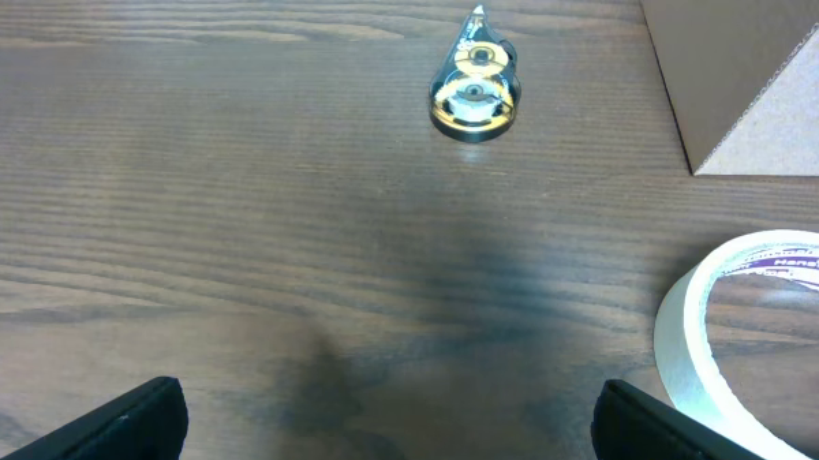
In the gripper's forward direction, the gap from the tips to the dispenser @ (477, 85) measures 170 mm.
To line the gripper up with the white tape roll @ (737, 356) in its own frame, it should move 134 mm right and 39 mm down.
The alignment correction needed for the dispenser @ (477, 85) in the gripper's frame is 47 mm right and 47 mm up.
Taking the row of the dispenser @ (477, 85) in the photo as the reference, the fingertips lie below it.
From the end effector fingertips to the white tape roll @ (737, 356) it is 152 mm.
